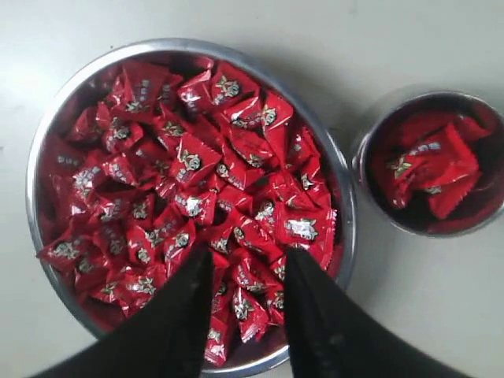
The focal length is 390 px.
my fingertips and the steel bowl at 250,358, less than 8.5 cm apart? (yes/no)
no
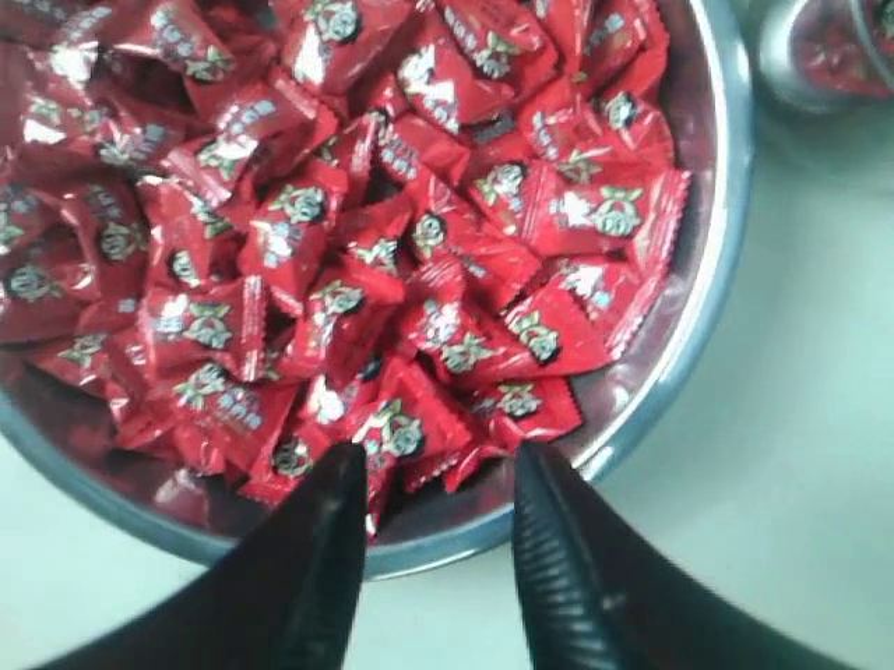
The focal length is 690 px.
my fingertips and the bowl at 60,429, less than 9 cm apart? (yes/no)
no
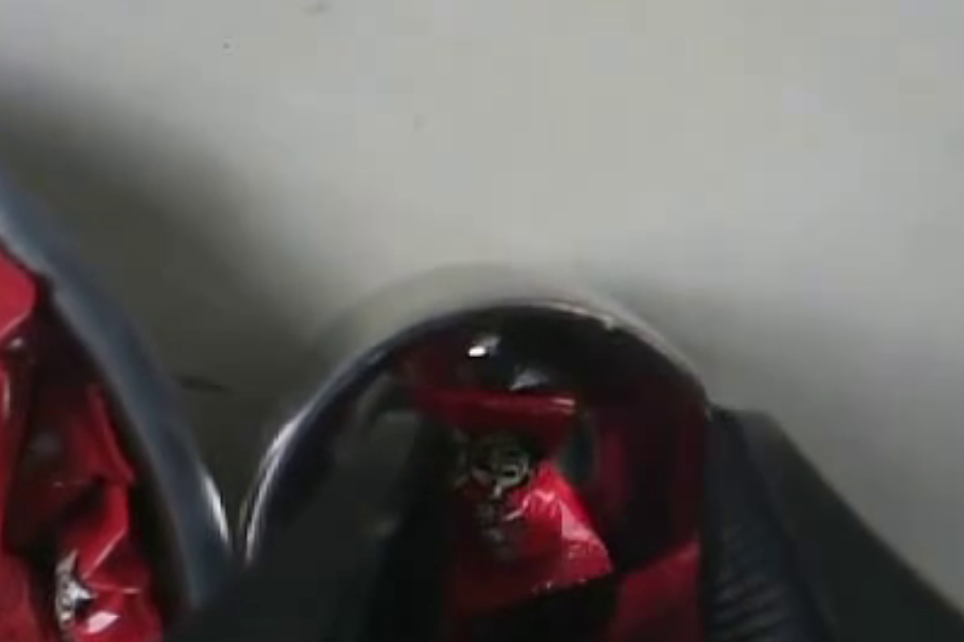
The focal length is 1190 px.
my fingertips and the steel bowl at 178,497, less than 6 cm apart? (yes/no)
no
